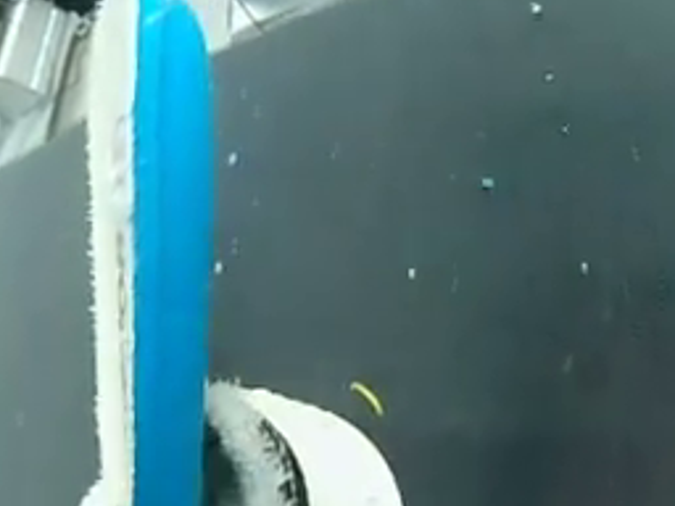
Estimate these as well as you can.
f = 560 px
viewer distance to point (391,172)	17.4 centimetres
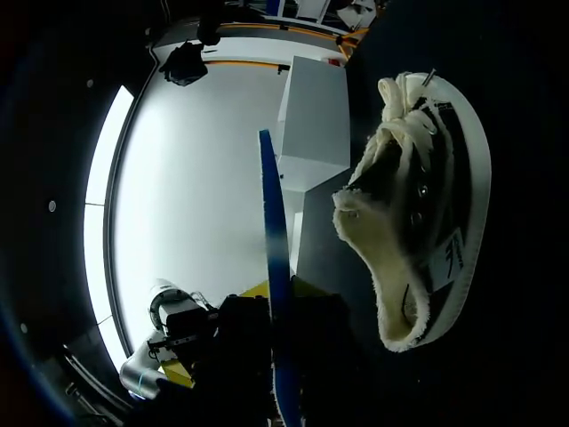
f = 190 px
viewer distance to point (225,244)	151.8 centimetres
